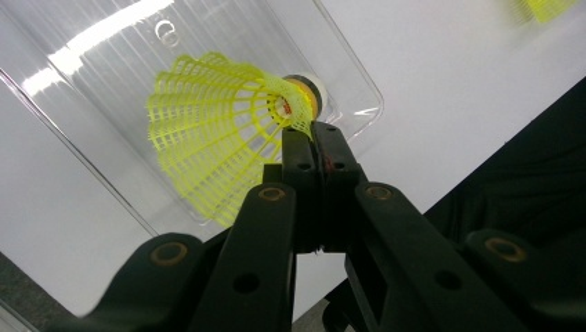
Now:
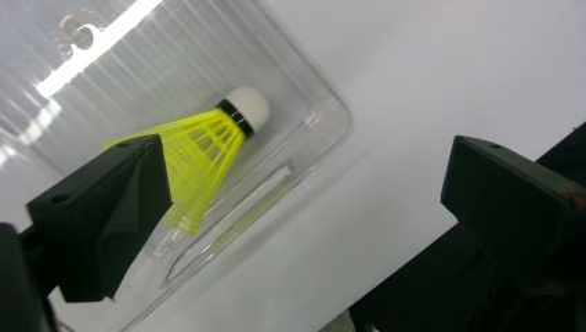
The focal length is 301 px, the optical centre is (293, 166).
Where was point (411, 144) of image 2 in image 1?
[399, 143]
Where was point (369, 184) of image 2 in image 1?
[369, 171]
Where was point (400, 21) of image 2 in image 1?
[395, 55]
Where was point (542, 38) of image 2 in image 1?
[483, 77]
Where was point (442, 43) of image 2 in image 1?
[422, 73]
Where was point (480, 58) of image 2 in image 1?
[446, 86]
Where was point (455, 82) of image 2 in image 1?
[430, 101]
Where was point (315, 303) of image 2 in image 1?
[323, 270]
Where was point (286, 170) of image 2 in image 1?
hidden
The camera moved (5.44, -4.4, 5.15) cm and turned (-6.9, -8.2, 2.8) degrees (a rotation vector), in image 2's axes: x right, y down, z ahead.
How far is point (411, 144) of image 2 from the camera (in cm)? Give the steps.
Same point in image 1: (399, 143)
Lens distortion: small
With the camera's turn undone = (399, 143) rotated by (6.9, 8.2, -2.8) degrees = (451, 97)
Parallax in y = 97 - 144 = -47 px
Pixels from centre = 97 - 166 = -69 px
Depth = (focal length * move down - pixels from centre * move ahead) / parallax = (301 * (-4.4) - (-69) * 5.15) / (-47) = (-1324.4 - (-355.35)) / (-47) = -969.05 / (-47) = 20.6 cm
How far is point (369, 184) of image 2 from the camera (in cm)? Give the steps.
Same point in image 1: (369, 171)
Lens distortion: small
With the camera's turn undone = (369, 171) rotated by (6.9, 8.2, -2.8) degrees = (417, 129)
Parallax in y = 129 - 184 = -55 px
Pixels from centre = 129 - 166 = -37 px
Depth = (focal length * move down - pixels from centre * move ahead) / parallax = (301 * (-4.4) - (-37) * 5.15) / (-55) = (-1324.4 - (-190.55)) / (-55) = -1133.85 / (-55) = 20.6 cm
